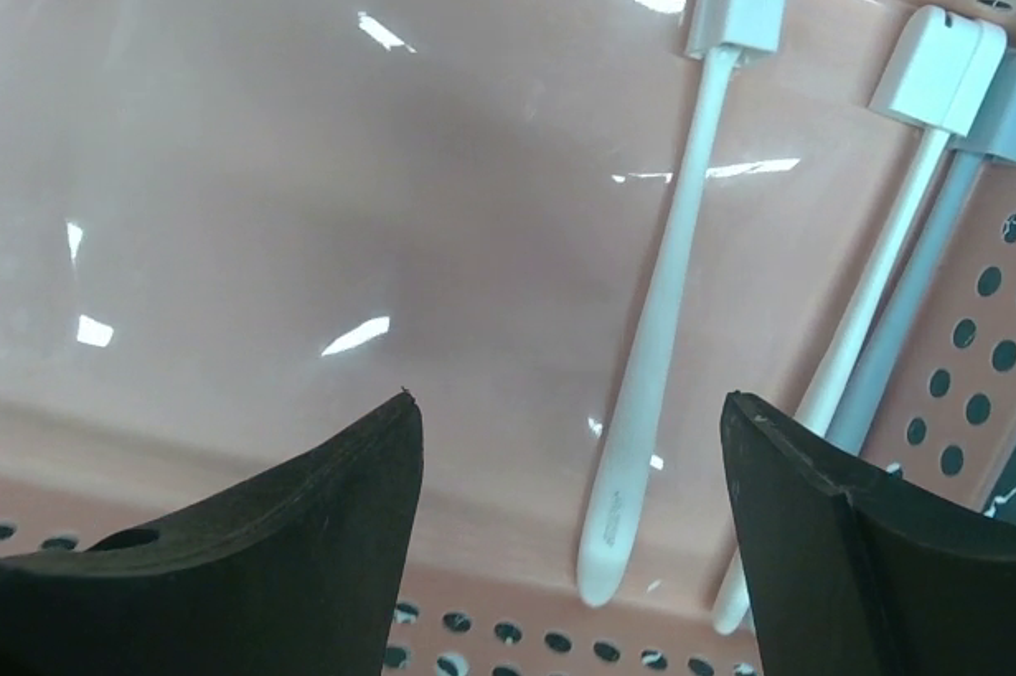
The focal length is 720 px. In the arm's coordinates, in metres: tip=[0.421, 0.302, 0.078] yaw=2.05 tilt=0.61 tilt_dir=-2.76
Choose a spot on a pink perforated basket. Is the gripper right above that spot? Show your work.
Pink perforated basket: pixel (287, 137)
Spot straight below the gripper: (540, 330)
Gap right in the image ~ -0.061 m
Gap up in the image ~ 0.052 m
Image right, in the arm's axes = (cos(yaw), sin(yaw)) = (cos(2.05), sin(2.05)) = (-0.461, 0.887)
Image up, in the arm's axes = (-sin(yaw), cos(yaw)) = (-0.887, -0.461)
Move = gap right * image right + gap up * image up = -0.061 * (-0.461, 0.887) + 0.052 * (-0.887, -0.461) = (-0.018, -0.078) m
New position = tip + move = (0.421, 0.302) + (-0.018, -0.078) = (0.403, 0.224) m
Length of the move = sqrt((-0.018)**2 + (-0.078)**2) = 0.080 m
Lined up (within 0.02 m)? 0.080 >= 0.02, so no
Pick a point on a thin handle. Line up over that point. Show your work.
Thin handle: pixel (624, 470)
Spot straight below the gripper: (540, 330)
Gap right in the image ~ 0.023 m
Gap up in the image ~ -0.044 m
Image right, in the arm's axes = (cos(yaw), sin(yaw)) = (cos(2.05), sin(2.05)) = (-0.461, 0.887)
Image up, in the arm's axes = (-sin(yaw), cos(yaw)) = (-0.887, -0.461)
Move = gap right * image right + gap up * image up = 0.023 * (-0.461, 0.887) + (-0.044) * (-0.887, -0.461) = (0.028, 0.041) m
New position = tip + move = (0.421, 0.302) + (0.028, 0.041) = (0.449, 0.343) m
Length of the move = sqrt(0.028**2 + 0.041**2) = 0.050 m
Lined up already (within 0.02 m)? 0.050 >= 0.02, so no
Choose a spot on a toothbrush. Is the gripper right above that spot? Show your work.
Toothbrush: pixel (739, 5)
Spot straight below the gripper: (540, 330)
Gap right in the image ~ 0.045 m
Gap up in the image ~ 0.080 m
Image right, in the arm's axes = (cos(yaw), sin(yaw)) = (cos(2.05), sin(2.05)) = (-0.461, 0.887)
Image up, in the arm's axes = (-sin(yaw), cos(yaw)) = (-0.887, -0.461)
Move = gap right * image right + gap up * image up = 0.045 * (-0.461, 0.887) + 0.080 * (-0.887, -0.461) = (-0.092, 0.003) m
New position = tip + move = (0.421, 0.302) + (-0.092, 0.003) = (0.329, 0.305) m
Length of the move = sqrt((-0.092)**2 + 0.003**2) = 0.092 m
Lined up (within 0.02 m)? 0.092 >= 0.02, so no
